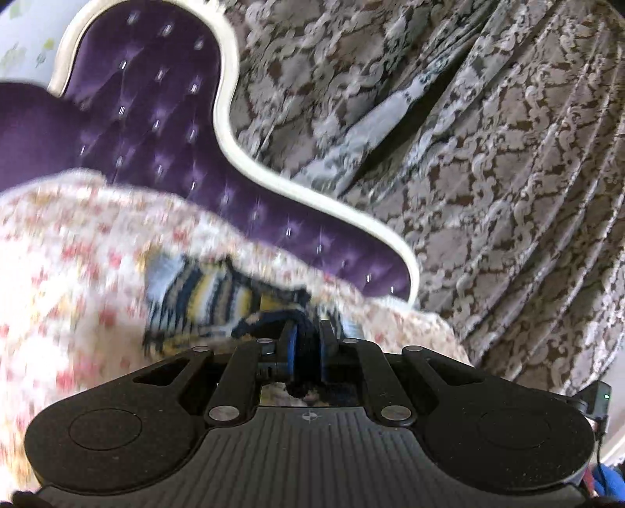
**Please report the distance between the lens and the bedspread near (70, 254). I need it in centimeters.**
31.5 cm.

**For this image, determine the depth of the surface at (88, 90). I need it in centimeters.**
42.5 cm.

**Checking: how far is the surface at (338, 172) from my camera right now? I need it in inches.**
30.0 in.

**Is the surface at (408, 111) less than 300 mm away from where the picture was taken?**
No.

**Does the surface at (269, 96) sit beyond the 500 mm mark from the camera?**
Yes.

